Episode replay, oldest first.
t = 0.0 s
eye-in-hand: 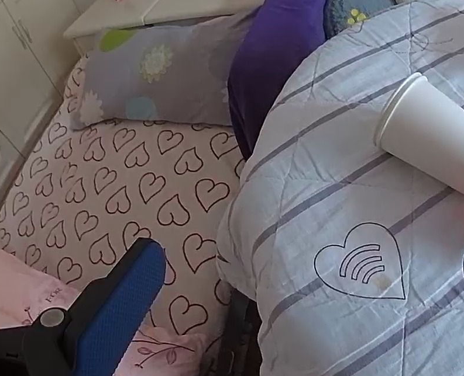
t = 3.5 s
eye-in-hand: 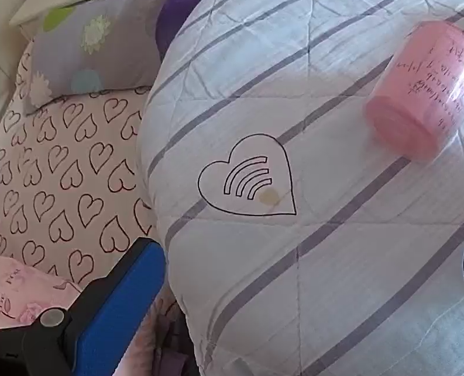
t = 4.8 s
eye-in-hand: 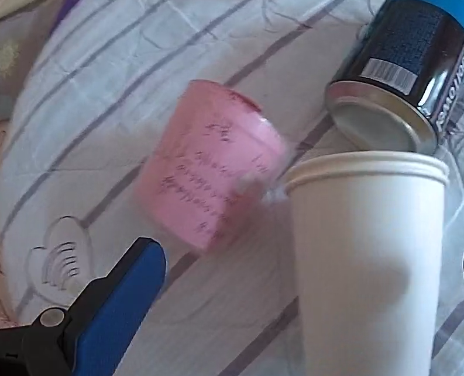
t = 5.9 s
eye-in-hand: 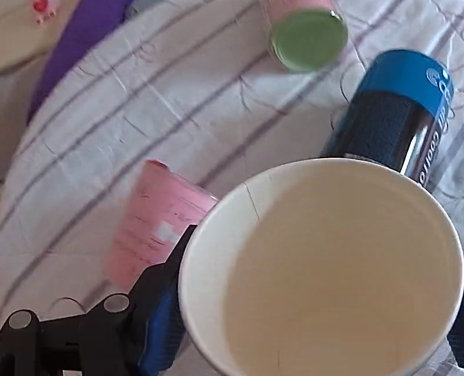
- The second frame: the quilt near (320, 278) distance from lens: 0.194 m
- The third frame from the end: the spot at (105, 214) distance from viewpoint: 0.814 m
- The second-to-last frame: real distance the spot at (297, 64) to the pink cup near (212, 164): 0.113 m
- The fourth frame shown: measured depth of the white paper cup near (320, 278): 0.117 m
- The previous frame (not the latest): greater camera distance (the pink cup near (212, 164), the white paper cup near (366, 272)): the pink cup
